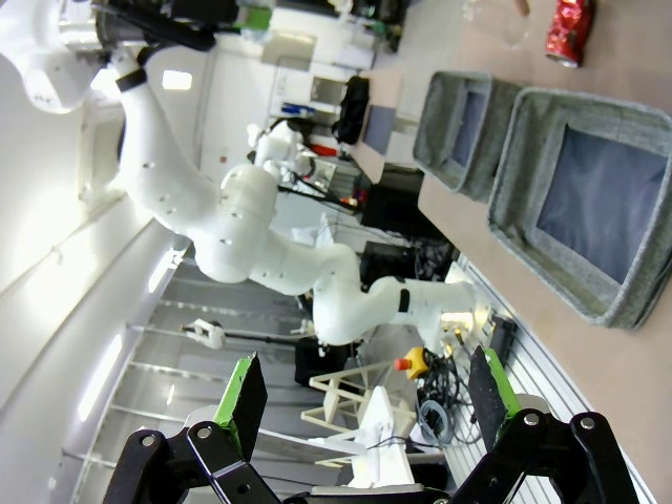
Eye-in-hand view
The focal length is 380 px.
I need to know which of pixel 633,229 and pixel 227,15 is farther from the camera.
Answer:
pixel 633,229
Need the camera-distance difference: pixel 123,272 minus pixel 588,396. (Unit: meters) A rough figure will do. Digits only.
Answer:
3.0
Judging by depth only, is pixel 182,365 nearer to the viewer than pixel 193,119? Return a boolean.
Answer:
True
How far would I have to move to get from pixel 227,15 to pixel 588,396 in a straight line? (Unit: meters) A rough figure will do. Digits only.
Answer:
0.6
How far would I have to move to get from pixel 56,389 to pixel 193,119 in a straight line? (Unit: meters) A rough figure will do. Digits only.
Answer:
4.2
